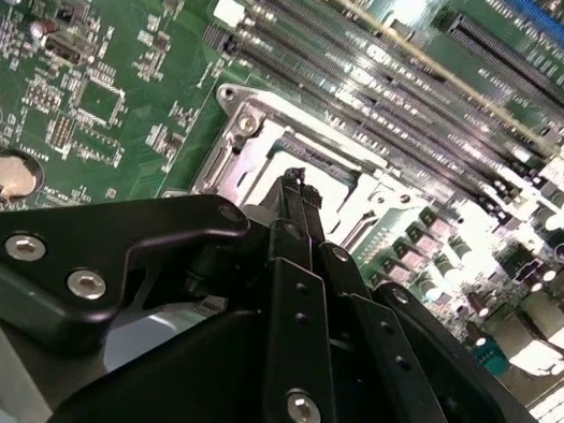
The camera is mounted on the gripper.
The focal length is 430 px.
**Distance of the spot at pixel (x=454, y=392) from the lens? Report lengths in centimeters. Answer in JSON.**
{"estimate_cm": 10}

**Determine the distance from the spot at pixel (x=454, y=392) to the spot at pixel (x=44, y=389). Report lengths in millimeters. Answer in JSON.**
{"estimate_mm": 83}

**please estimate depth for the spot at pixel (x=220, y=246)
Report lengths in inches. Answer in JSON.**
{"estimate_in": 4}

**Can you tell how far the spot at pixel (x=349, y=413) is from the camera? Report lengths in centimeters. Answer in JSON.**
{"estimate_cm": 8}

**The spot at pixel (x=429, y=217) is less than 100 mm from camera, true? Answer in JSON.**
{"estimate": false}

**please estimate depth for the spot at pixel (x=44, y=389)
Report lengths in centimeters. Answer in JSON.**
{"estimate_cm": 6}

